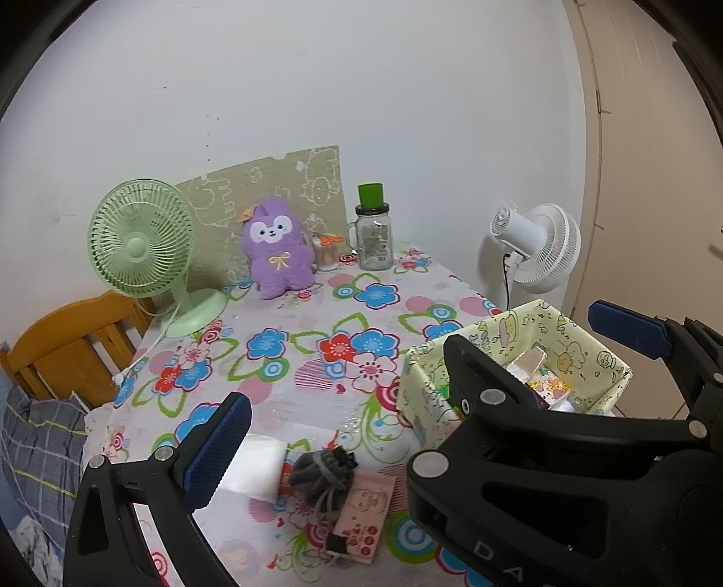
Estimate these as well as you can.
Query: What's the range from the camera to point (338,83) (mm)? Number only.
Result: 480
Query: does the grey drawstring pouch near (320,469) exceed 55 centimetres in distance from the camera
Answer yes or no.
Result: No
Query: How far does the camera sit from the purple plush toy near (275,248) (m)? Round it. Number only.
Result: 0.53
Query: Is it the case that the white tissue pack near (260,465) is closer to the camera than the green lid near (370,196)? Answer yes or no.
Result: Yes
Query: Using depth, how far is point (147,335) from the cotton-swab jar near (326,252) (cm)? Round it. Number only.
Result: 47
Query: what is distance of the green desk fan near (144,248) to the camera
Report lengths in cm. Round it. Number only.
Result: 34
